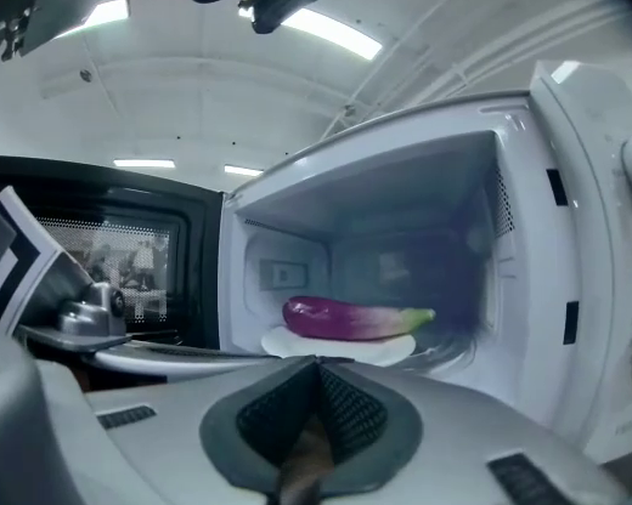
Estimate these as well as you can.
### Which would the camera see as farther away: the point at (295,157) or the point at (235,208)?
the point at (235,208)

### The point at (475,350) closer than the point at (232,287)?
yes

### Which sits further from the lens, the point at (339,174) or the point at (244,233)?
the point at (244,233)

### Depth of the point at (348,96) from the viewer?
222 centimeters

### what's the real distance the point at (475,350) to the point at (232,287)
29 centimeters

